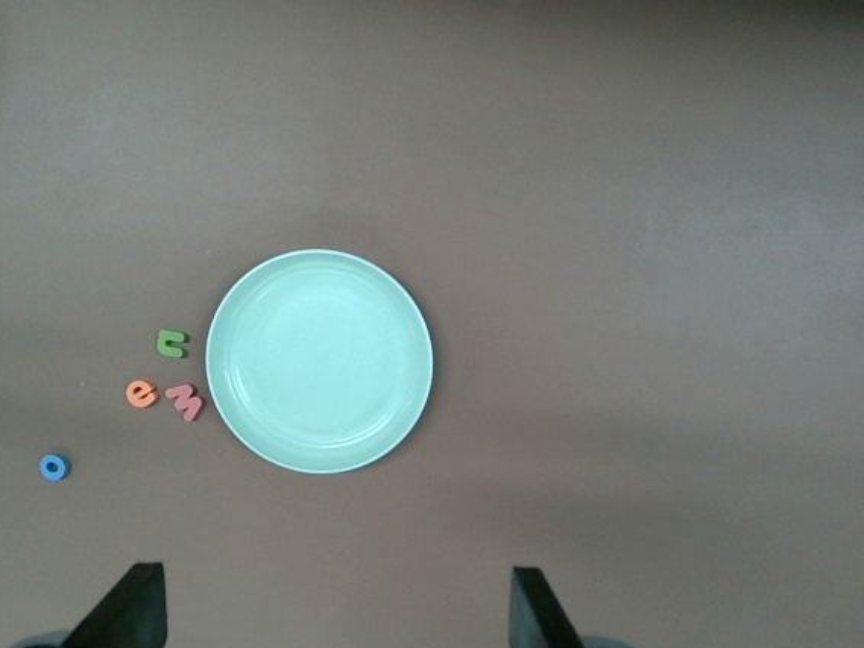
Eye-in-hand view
The green plate is roughly 19.7 cm across.
As far as I can tell, the green plate is 53.0 cm from the camera.
